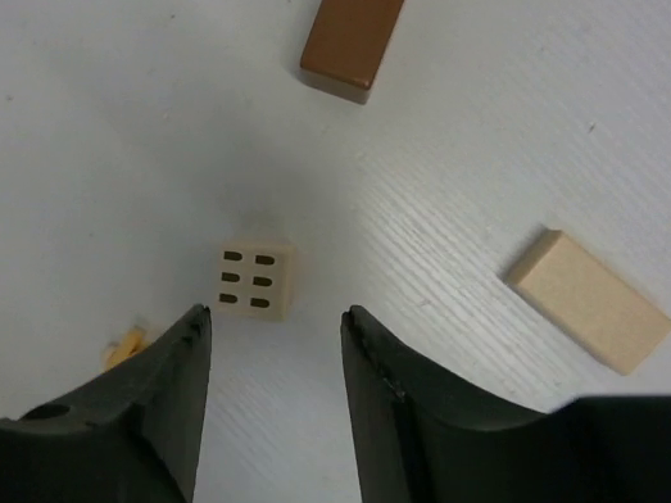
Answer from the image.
Moving left or right — which one takes the gripper toward the dark reddish-brown block located at (362,10)? Answer: Right
In this photo, with respect to the plain tan block located at (589,302), does the dark reddish-brown block located at (362,10) appear left or right? Answer: Left
is the dark reddish-brown block located at (362,10) down or up from the plain tan block located at (589,302) in the photo? one word answer Answer: Up
